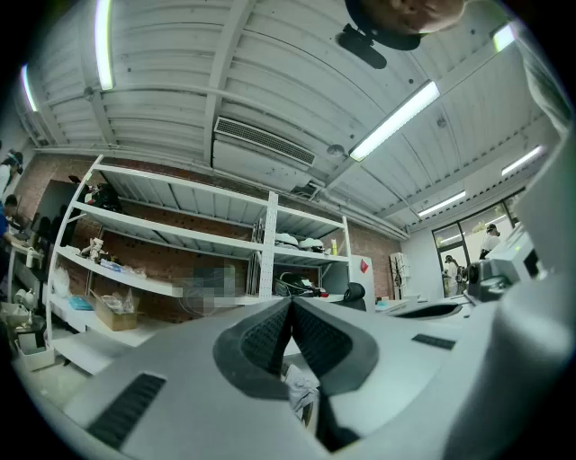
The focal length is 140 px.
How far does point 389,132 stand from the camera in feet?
3.26

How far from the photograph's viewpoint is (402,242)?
12.487 ft

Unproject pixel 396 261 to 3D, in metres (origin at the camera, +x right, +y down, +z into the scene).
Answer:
(2.717, 0.742, 2.826)

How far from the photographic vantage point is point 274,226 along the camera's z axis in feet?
3.90

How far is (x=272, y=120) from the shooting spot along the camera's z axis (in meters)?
1.36

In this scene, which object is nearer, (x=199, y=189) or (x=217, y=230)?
(x=199, y=189)

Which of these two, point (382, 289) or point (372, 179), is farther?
point (382, 289)

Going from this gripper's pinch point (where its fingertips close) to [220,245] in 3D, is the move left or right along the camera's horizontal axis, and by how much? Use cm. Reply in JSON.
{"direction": "left", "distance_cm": 62.1}

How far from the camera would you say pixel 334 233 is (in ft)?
8.18

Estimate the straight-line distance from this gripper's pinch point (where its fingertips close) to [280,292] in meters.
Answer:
1.27

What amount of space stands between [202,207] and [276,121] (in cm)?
135.0

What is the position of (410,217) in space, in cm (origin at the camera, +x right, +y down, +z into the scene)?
(364.0, -43.2, 319.3)

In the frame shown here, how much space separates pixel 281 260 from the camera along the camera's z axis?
159.7cm

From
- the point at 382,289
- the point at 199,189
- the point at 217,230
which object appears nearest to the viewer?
the point at 199,189

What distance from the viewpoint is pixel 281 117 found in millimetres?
1317

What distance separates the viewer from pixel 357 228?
292.0cm

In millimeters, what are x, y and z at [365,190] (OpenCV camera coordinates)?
(1543, -842, 2405)

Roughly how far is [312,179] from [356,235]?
1.67 meters

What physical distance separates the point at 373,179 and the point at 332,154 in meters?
1.30

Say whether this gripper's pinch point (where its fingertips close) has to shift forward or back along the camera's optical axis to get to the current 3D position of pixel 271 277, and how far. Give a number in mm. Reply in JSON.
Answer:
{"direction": "forward", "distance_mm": 924}

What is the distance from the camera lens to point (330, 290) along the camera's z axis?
1.71 meters

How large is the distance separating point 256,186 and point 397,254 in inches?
144.14

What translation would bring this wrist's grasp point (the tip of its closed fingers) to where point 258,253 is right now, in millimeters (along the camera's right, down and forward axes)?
(-283, 151, 1149)

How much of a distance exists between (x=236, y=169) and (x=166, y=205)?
995 mm

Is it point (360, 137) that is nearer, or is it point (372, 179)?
point (360, 137)

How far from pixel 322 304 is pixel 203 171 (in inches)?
86.19

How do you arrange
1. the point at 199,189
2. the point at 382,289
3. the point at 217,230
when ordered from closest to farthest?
the point at 199,189 → the point at 217,230 → the point at 382,289
